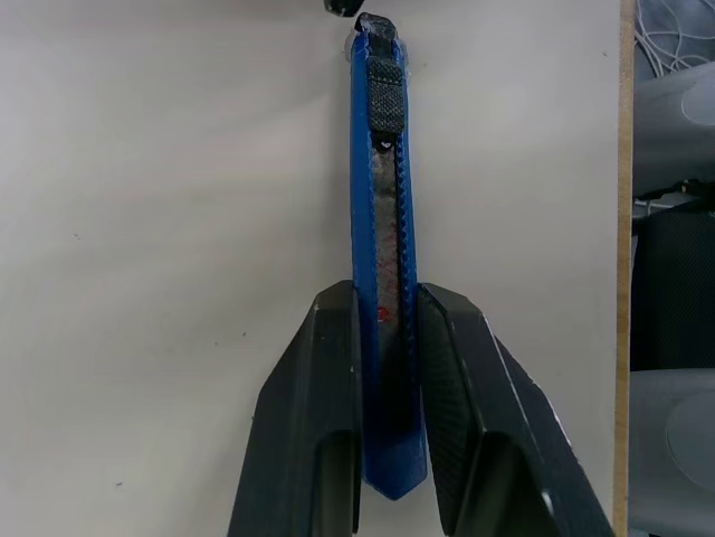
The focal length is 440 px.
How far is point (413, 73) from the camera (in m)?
0.12
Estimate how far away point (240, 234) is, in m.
0.10
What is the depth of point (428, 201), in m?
0.11
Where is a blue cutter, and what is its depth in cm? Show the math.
Pixel: (383, 224)
Endpoints: (352, 257), (415, 254)
Size in pixels = √((415 − 352)² + (257 − 254)²) = 63 px
Physical size ≈ 1.4 cm
Distance from the camera = focal length × physical size ÷ size in pixels = 440 × 1.4 ÷ 63 = 9.8 cm
